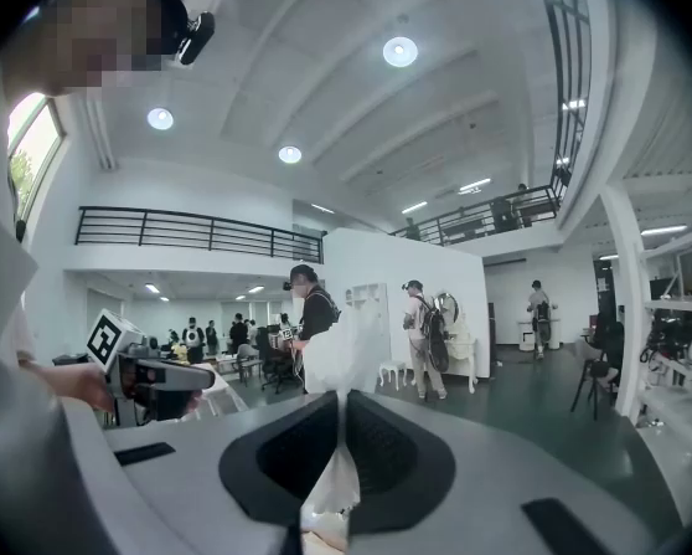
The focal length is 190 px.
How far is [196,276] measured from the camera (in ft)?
11.055

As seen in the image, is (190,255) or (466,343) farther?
(190,255)

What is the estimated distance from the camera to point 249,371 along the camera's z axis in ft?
11.710

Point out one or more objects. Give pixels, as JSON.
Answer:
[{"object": "window", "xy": [34, 138]}]

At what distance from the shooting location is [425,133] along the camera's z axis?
423.9 centimetres

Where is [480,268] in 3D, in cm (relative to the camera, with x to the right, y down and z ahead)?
(215.8, -17.7, 263.2)

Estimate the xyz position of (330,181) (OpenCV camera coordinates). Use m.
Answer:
(-0.511, -3.192, 5.923)

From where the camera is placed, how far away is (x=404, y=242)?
3.524 metres

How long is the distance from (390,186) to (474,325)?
18.315ft

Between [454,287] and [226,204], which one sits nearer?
[454,287]

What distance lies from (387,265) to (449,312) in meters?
1.508

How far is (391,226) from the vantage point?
7777mm

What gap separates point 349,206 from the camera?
20.760 feet

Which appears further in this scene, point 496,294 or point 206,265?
point 496,294

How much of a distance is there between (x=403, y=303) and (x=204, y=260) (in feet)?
13.142

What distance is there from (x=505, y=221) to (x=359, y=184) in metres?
4.713

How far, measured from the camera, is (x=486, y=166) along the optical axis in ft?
16.273

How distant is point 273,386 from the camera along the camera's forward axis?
2868 mm
